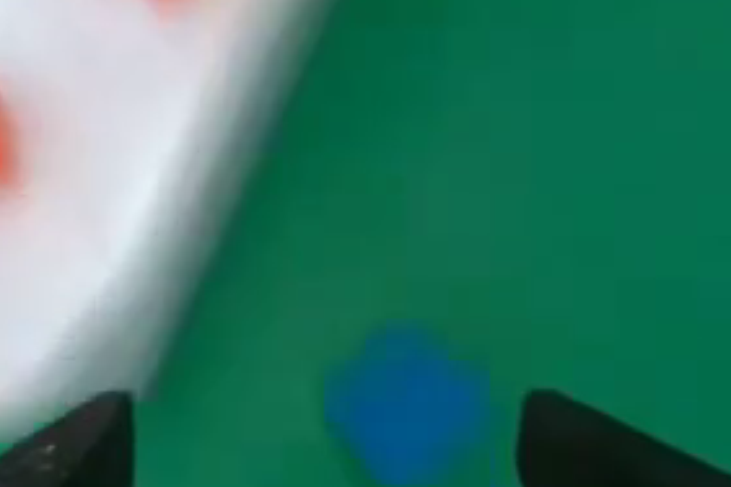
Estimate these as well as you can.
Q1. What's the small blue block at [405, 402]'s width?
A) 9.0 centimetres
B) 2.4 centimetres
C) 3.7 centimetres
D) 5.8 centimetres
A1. C)

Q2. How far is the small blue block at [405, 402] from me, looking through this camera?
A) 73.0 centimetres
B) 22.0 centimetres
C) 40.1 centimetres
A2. B)

